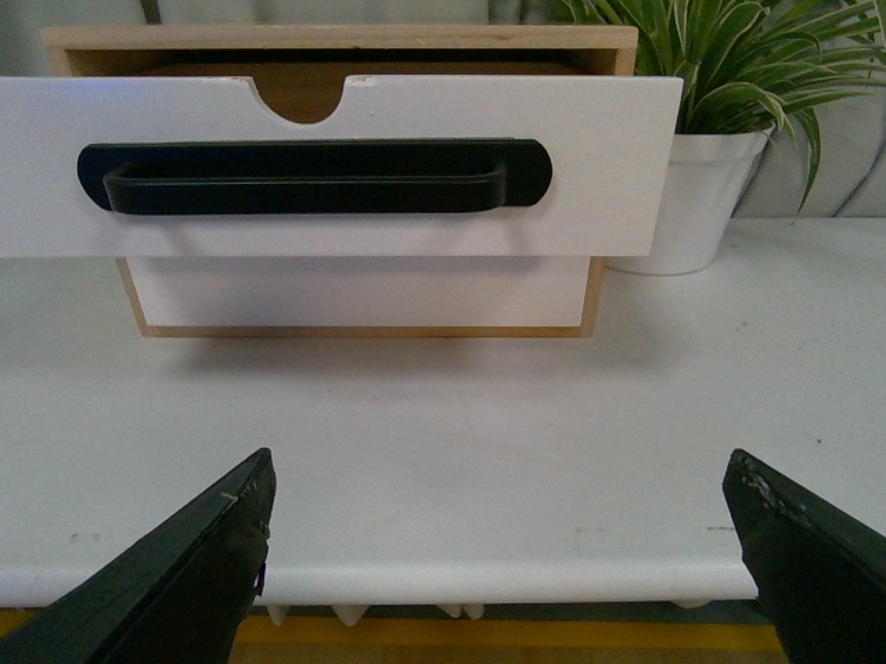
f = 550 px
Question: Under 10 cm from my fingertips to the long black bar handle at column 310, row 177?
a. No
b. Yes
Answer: a. No

